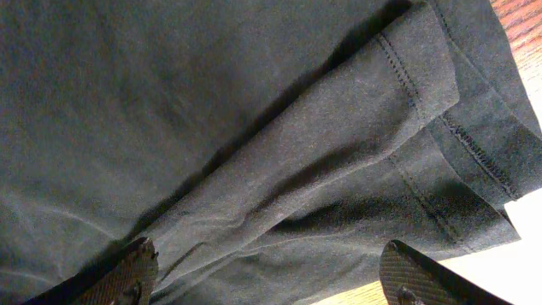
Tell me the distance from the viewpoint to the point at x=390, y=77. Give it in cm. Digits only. 13.8
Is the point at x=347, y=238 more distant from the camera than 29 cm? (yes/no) no
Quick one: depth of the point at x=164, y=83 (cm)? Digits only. 17.2
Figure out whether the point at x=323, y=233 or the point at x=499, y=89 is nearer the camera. point at x=499, y=89
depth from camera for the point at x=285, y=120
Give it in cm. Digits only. 15.4
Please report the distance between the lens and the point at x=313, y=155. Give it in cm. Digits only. 15.9
